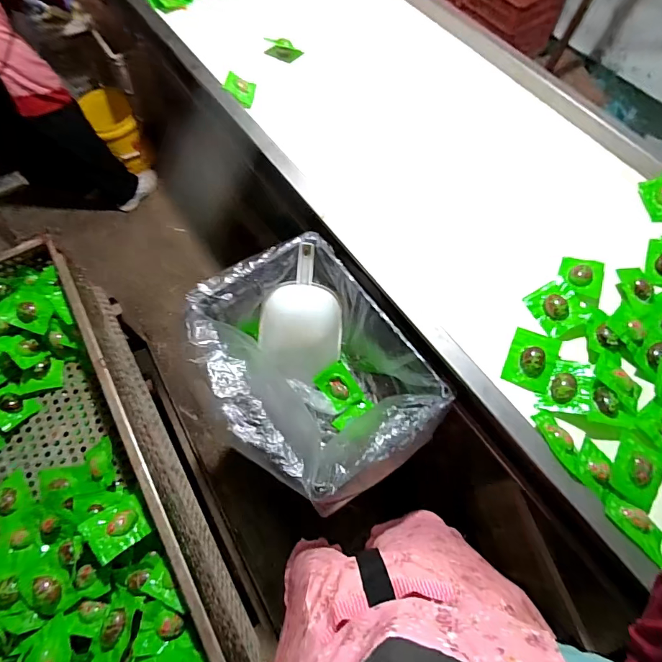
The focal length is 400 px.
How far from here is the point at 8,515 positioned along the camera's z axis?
769mm

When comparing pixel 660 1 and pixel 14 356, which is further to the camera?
pixel 660 1

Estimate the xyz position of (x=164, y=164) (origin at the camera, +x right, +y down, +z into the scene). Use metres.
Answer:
(-0.745, -0.745, 1.808)

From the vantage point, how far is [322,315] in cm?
87.8

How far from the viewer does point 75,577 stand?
68.1cm

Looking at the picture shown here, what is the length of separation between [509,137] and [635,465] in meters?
0.803

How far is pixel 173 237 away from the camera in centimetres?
175.9

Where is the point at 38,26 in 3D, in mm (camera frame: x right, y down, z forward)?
(-1245, -1297, 1719)

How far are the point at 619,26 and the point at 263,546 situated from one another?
2395mm

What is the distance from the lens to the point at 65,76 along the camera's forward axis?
6.511 feet

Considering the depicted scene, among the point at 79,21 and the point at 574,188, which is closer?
the point at 574,188

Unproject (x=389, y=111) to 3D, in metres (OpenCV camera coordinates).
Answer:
(0.156, -0.582, 1.074)

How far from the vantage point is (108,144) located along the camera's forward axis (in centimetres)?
169.4

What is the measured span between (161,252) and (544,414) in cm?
156.2

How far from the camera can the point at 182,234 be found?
1769 millimetres

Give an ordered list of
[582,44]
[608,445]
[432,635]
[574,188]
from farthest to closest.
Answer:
[582,44] > [574,188] > [608,445] > [432,635]

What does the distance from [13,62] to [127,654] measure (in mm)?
1550

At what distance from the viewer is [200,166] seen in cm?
162.0

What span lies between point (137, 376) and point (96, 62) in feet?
6.120

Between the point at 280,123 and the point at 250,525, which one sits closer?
the point at 280,123

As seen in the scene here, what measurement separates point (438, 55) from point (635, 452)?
3.430ft

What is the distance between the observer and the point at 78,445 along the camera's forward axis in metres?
0.847

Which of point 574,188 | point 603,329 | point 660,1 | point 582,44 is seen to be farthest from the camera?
point 582,44
